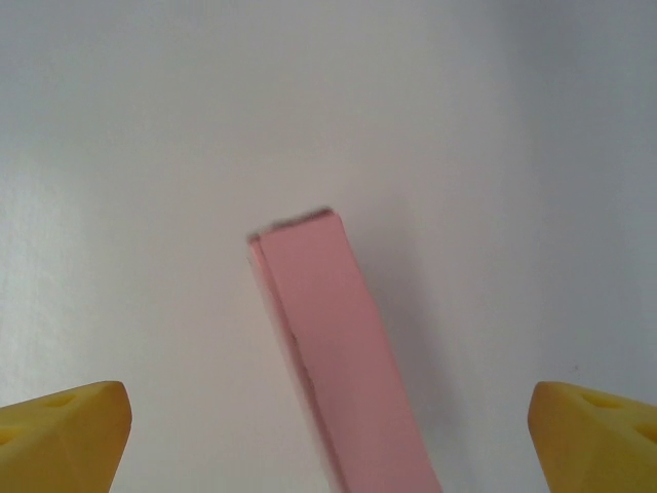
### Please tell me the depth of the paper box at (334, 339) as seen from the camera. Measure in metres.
0.17 m

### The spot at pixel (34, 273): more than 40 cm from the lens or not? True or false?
False

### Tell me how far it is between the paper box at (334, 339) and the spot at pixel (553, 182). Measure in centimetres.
26 cm

